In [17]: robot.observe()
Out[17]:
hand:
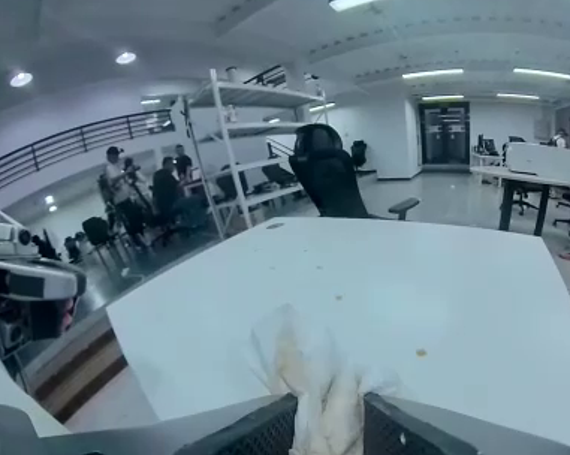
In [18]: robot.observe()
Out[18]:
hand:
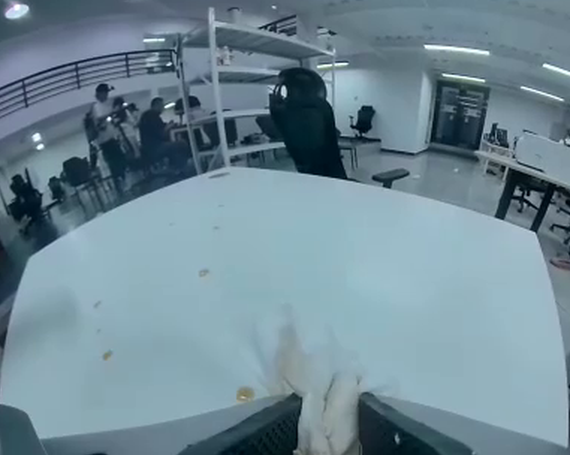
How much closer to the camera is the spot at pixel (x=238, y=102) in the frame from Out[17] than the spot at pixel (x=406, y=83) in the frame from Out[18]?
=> 7.1 feet.
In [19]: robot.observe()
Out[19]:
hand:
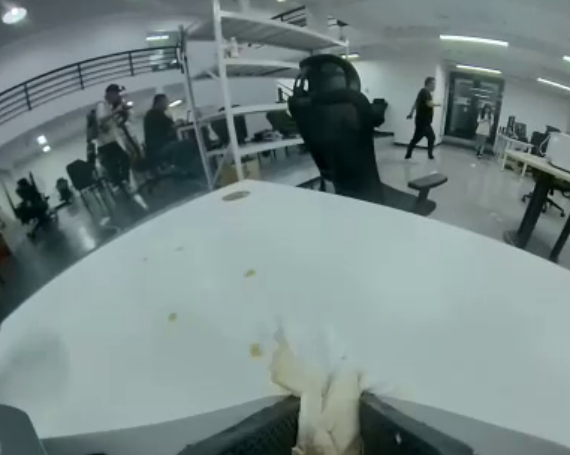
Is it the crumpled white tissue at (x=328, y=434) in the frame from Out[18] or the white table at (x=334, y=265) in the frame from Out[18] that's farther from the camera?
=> The white table.
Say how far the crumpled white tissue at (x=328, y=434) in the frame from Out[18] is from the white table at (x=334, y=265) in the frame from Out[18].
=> 0.5 feet.
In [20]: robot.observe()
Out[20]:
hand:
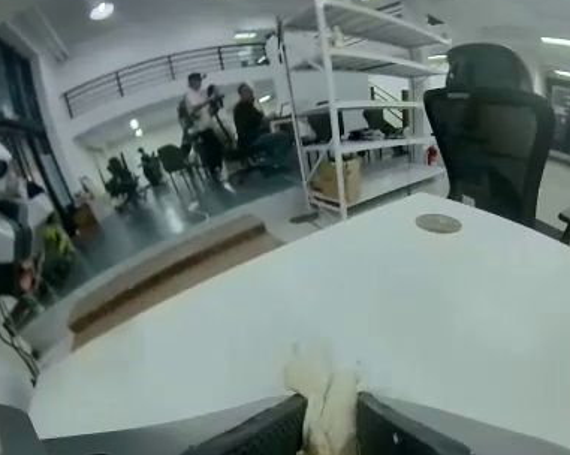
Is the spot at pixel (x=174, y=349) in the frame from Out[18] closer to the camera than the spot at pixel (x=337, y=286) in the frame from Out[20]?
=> Yep.
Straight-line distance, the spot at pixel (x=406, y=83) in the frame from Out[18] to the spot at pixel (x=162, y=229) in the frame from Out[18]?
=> 21.8 feet.
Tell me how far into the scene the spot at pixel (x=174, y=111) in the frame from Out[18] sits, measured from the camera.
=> 11.5 feet.
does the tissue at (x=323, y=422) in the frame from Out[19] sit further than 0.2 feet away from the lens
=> Yep.
